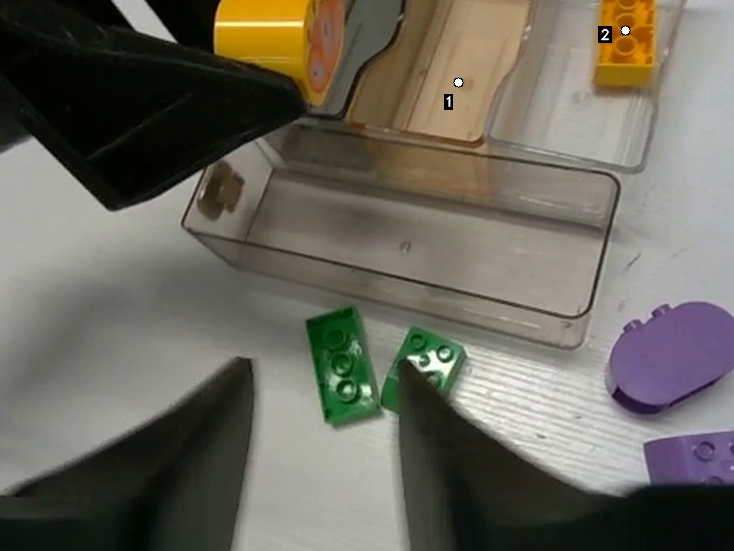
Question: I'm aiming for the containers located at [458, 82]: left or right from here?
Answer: Right, no doubt.

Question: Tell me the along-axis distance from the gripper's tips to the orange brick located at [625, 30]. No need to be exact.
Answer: 28 centimetres.

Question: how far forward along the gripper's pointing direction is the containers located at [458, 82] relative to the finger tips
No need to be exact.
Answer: About 30 centimetres.

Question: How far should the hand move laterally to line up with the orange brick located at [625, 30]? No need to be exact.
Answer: Approximately 17 centimetres right.

